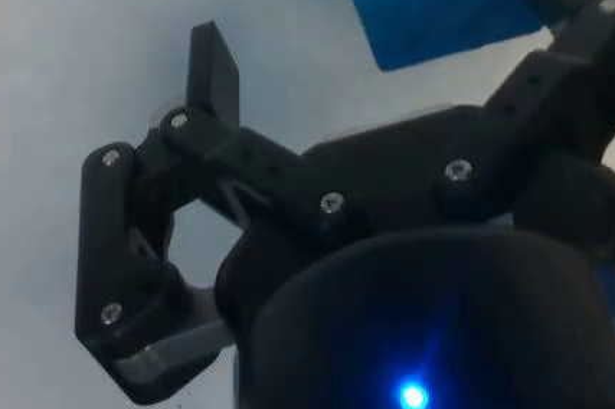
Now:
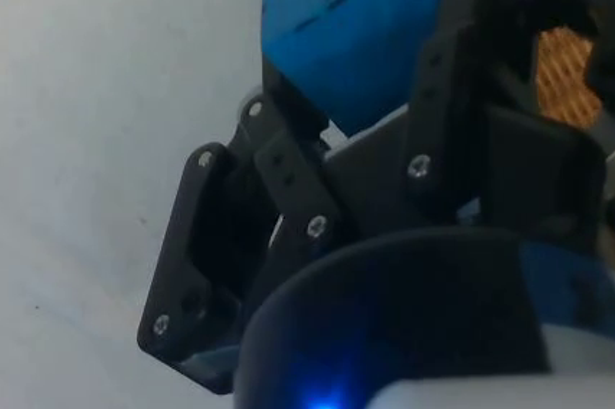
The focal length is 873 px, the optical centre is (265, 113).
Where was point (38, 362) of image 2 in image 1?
out of view
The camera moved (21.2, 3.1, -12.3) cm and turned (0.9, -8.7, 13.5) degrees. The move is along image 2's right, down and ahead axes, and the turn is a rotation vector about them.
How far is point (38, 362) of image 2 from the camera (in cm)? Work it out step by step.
Same point in image 1: out of view, so can't triangulate
Depth by eye ≈ 61.6 cm
